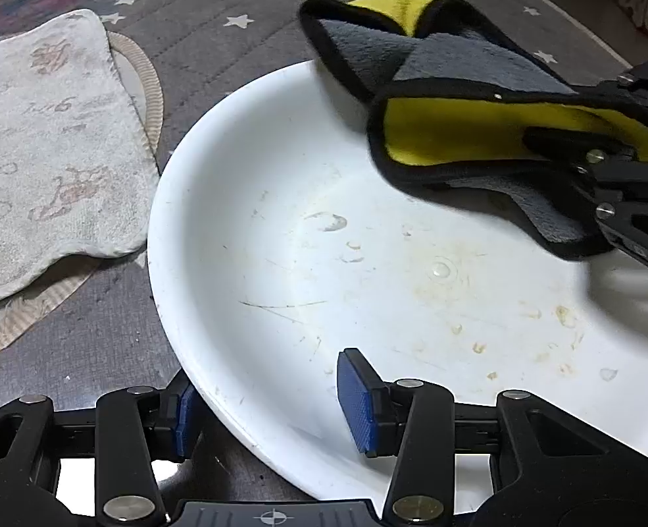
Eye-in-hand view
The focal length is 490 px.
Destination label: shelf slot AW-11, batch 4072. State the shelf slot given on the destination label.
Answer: The shelf slot is AW-11.
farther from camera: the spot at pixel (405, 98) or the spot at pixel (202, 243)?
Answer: I'd go with the spot at pixel (405, 98).
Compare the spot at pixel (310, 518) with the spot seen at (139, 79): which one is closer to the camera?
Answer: Looks like the spot at pixel (310, 518).
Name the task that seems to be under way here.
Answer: Wiping out a bowl with a cloth.
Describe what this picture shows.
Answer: A gripper holds a yellow-and-grey cloth over a stained white bowl on a dark, star-patterned surface, with a pale cloth lying to the left and another gripper's jaws in the foreground.
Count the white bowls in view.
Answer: There is one white bowl.
